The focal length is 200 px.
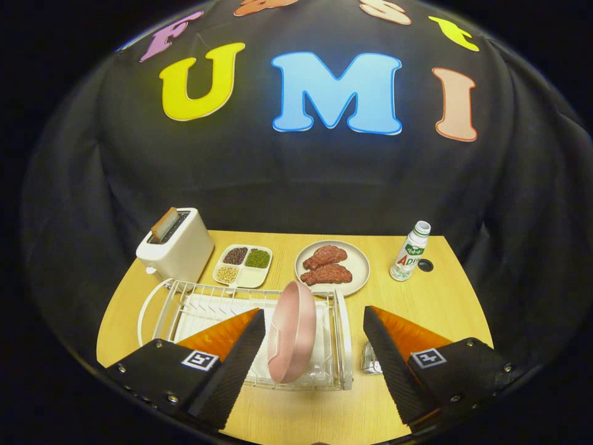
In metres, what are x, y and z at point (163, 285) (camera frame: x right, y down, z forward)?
(-0.333, 0.169, 0.396)

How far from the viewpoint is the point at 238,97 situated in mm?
441

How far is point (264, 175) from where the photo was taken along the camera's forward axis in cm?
59.5

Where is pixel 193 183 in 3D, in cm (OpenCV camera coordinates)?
(-35.6, -15.3, 62.3)

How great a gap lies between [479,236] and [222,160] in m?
1.060

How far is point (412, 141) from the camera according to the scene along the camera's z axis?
0.464 m

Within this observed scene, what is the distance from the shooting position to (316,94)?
0.424 m

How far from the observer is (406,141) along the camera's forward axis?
46.8cm

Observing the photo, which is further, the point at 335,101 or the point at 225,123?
the point at 225,123

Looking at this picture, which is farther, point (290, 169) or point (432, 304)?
point (290, 169)

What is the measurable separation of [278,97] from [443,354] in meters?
0.602

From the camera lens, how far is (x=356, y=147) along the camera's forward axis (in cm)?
50.8

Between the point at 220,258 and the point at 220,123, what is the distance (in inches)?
17.96

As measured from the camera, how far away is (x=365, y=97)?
0.408 metres

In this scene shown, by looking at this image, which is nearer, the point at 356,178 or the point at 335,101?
the point at 335,101

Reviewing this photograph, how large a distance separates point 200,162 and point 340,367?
28.47 inches

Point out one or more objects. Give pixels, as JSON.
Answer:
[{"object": "dish rack", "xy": [341, 346]}, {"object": "pink plate", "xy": [291, 330]}]

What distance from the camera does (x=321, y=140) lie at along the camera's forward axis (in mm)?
509
